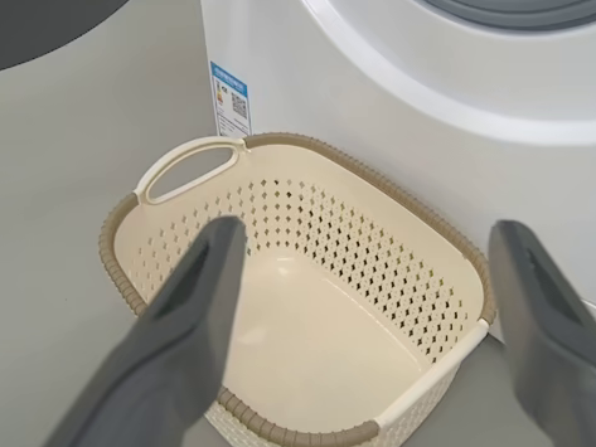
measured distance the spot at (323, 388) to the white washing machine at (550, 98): 30.0 centimeters
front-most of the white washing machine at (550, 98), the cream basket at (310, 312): The white washing machine
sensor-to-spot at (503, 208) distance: 44.7 centimeters
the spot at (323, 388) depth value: 53.9 centimeters
